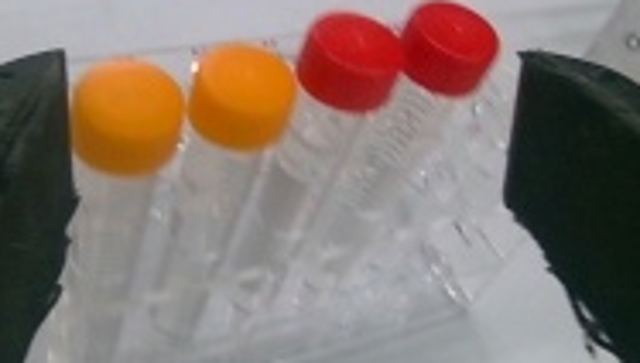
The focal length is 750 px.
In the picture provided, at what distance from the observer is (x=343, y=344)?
25.7 centimetres

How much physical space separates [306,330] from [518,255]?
0.104 m

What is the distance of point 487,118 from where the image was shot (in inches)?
9.45

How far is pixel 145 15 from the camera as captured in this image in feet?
1.098

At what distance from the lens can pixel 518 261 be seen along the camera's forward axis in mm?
304

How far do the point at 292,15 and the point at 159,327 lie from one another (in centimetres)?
20.6

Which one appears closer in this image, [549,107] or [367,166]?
[549,107]

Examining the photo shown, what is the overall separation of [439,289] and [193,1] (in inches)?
7.10

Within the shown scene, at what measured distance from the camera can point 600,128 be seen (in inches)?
3.48

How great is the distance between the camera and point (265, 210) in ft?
0.608

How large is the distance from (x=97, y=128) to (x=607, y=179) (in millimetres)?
82

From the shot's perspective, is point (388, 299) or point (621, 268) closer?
point (621, 268)

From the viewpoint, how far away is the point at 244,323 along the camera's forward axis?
0.220 meters

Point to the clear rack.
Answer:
[261,354]

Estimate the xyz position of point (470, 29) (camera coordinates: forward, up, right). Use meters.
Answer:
(0.166, 0.033, 0.032)

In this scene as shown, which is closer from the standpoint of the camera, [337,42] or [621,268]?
[621,268]

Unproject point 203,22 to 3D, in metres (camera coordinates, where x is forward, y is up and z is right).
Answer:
(0.344, 0.075, -0.055)

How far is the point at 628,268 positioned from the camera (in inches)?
3.36
